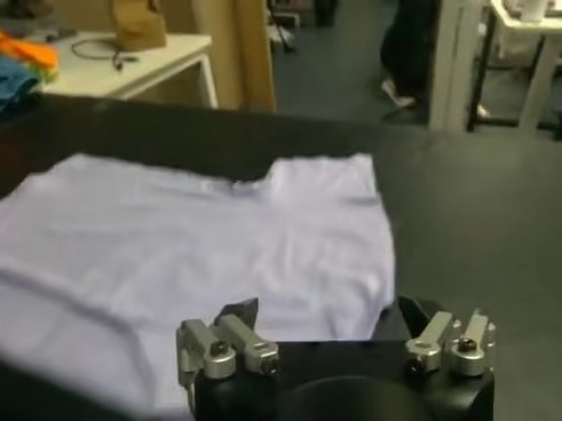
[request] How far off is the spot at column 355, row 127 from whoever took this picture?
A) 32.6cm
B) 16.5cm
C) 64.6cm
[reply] C)
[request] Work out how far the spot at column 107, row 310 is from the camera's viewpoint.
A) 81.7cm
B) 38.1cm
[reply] B)
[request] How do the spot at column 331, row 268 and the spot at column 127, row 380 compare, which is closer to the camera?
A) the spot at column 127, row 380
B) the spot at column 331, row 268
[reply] A)
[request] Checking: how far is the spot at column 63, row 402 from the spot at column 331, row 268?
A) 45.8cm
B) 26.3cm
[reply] B)
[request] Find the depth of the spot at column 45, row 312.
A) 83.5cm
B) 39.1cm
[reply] B)
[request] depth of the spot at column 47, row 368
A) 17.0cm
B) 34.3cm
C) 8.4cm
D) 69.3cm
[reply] B)
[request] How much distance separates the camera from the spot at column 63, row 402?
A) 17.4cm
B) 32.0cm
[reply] B)
